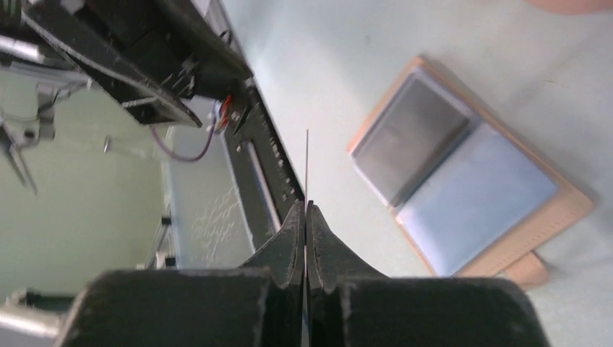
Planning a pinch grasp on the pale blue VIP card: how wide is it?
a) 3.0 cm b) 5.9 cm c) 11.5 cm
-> b) 5.9 cm
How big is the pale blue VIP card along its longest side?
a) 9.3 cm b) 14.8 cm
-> a) 9.3 cm
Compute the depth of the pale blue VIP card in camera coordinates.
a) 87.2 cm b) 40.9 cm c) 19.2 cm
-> c) 19.2 cm
